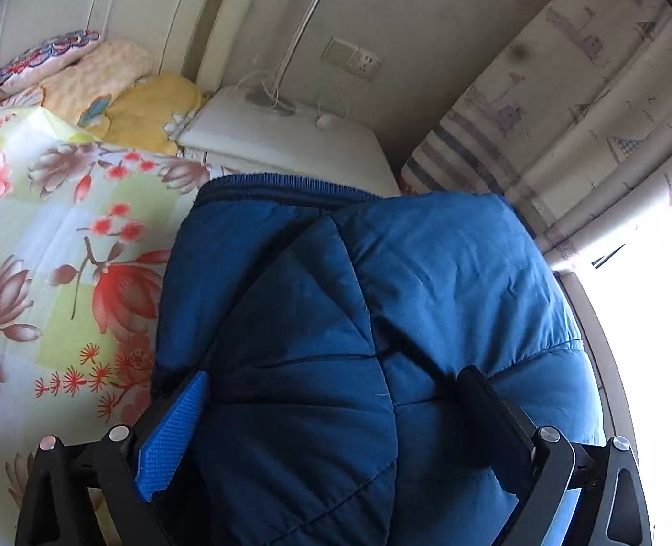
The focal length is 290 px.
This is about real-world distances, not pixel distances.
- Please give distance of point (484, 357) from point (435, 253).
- 0.05 m
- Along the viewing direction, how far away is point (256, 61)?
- 0.68 m
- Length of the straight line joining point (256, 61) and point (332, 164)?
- 0.44 m
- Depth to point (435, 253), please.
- 0.12 m
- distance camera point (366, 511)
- 0.06 m
